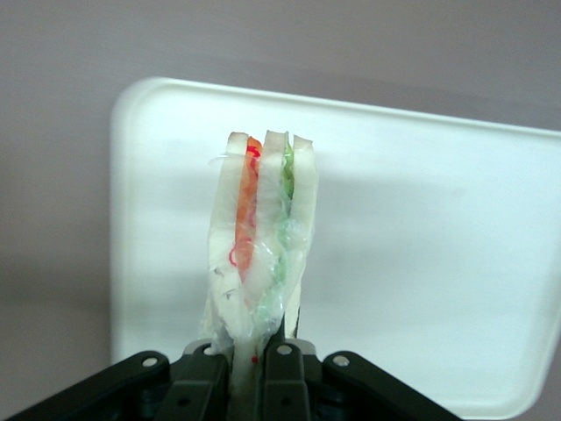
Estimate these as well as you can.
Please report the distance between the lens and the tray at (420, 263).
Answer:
28.4 cm
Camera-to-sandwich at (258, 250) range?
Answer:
12.8 cm
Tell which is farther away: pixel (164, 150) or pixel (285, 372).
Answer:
pixel (164, 150)
